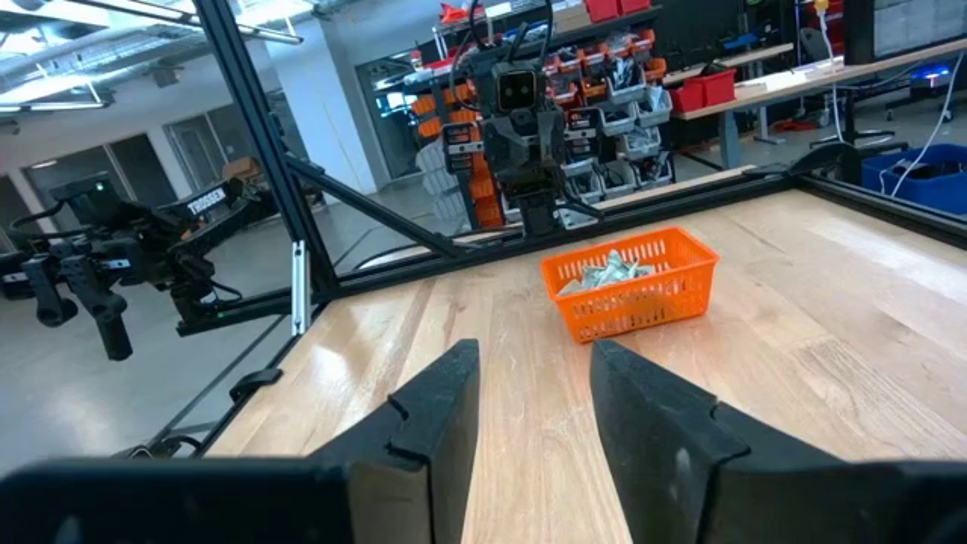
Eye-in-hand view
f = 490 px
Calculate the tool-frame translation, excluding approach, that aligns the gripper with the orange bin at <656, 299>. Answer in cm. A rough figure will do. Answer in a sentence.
Aligning the claw with the orange bin at <656, 299> in the end effector's frame takes 14 centimetres to the right and 12 centimetres down.
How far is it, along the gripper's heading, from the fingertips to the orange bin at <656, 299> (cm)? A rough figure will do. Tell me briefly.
31 centimetres from the fingertips.
